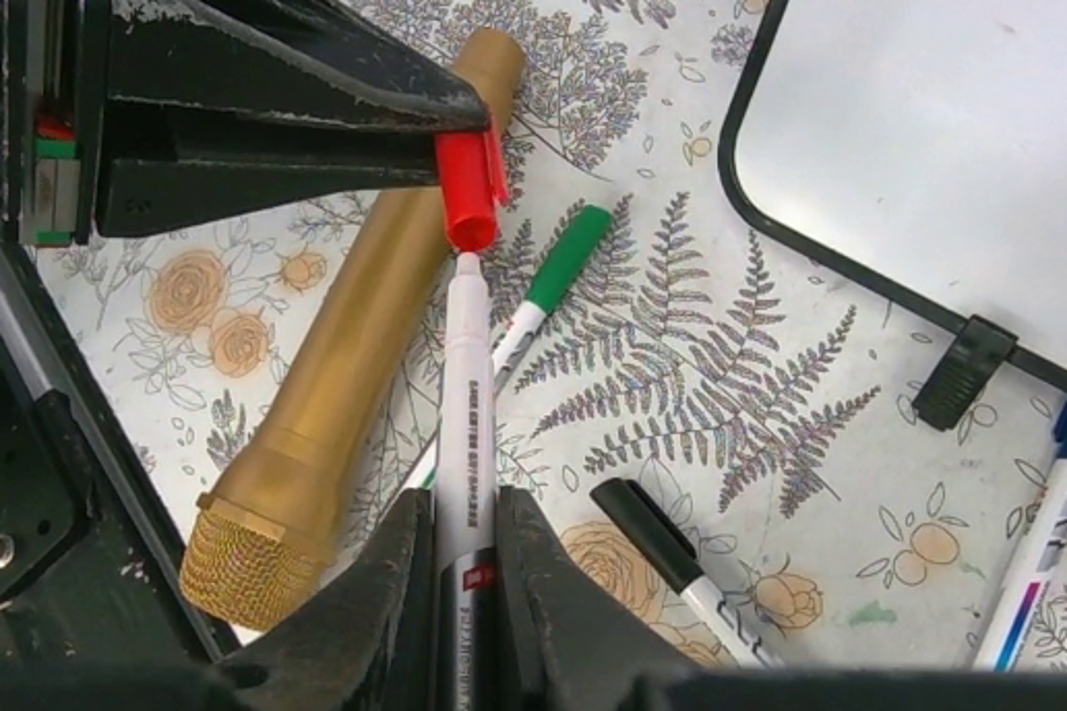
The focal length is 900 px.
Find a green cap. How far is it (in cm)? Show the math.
Location: (586, 230)
Opposite edges: (535, 305), (600, 209)
Apparent size = sqrt((600 - 535)^2 + (305 - 209)^2) = 116 px
Real size: about 4.1 cm
Distance = focal length * real size / apparent size = 900 * 4.1 / 116 = 31.8 cm
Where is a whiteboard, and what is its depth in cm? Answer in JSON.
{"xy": [1037, 122], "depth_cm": 22.0}
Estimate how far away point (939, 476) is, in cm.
26.1
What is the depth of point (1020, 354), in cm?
24.1
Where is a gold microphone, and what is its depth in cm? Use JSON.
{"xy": [263, 546], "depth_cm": 28.1}
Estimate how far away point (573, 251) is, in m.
0.314
